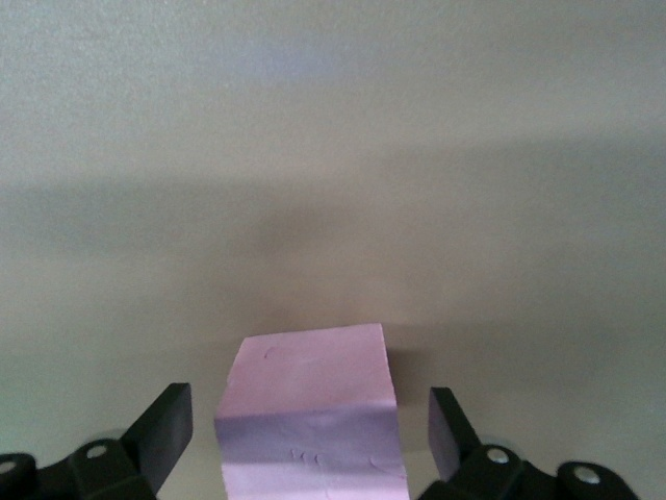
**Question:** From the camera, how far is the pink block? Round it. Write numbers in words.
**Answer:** thirteen centimetres

